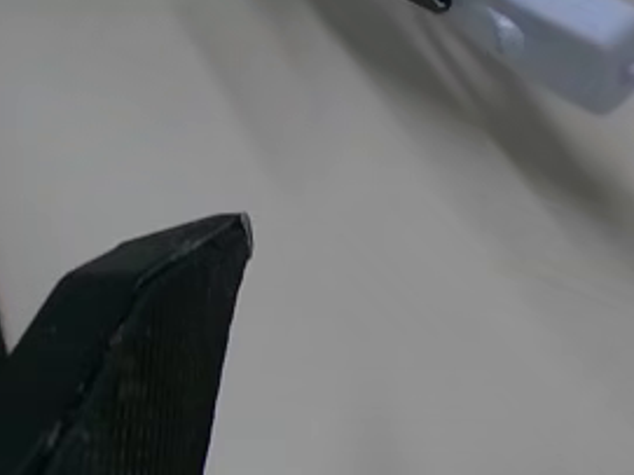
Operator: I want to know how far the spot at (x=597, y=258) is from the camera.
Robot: Approximately 23 cm
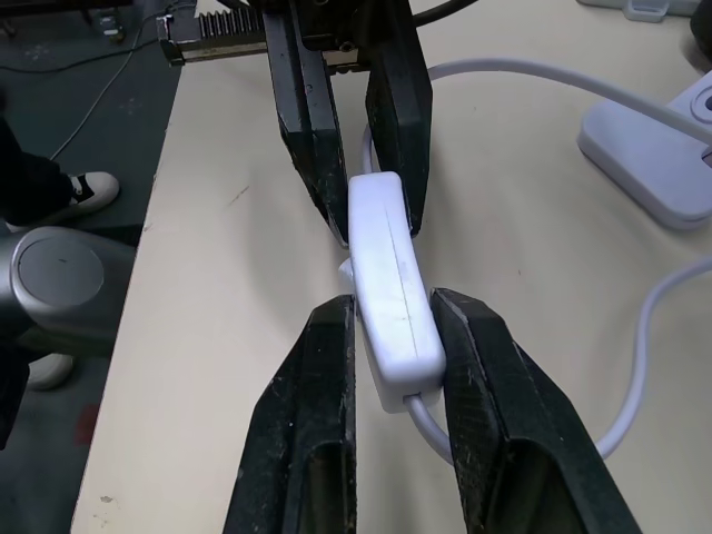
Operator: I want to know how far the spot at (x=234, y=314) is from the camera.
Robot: Approximately 18 cm
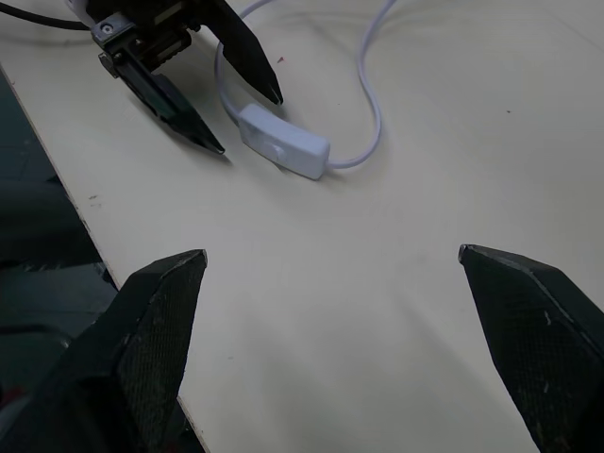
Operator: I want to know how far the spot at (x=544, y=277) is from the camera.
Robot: Approximately 7 cm
